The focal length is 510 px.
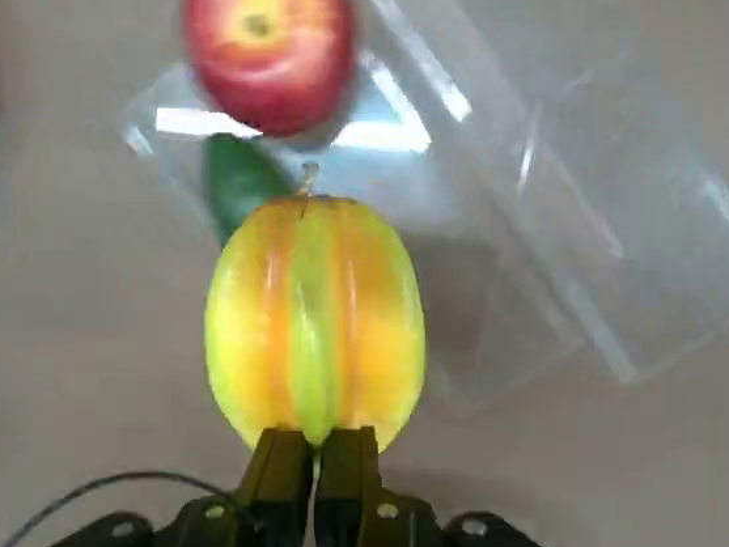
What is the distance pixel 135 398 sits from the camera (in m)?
0.411

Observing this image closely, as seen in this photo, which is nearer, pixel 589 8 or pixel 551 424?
pixel 589 8

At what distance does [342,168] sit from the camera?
367 millimetres

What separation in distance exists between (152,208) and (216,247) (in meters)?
0.057

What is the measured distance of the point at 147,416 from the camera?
16.29 inches

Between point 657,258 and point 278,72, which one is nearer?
point 278,72

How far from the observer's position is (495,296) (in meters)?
0.379

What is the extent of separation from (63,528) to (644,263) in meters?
0.537

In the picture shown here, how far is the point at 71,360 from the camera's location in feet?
1.338

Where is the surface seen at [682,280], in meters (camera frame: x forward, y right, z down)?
(0.370, 0.230, 0.005)

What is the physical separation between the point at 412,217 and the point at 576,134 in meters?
0.125

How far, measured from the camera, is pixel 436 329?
38.5 centimetres

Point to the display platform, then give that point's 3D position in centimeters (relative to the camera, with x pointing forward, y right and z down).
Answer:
(543, 199), at (36.4, 12.7, -5.2)

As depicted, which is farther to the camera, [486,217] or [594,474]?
[594,474]

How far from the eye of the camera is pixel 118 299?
0.395 meters

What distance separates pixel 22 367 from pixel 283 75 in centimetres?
36.3

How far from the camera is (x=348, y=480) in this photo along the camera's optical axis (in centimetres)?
11.8

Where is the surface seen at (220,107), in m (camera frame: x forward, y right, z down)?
(0.220, -0.063, -0.072)
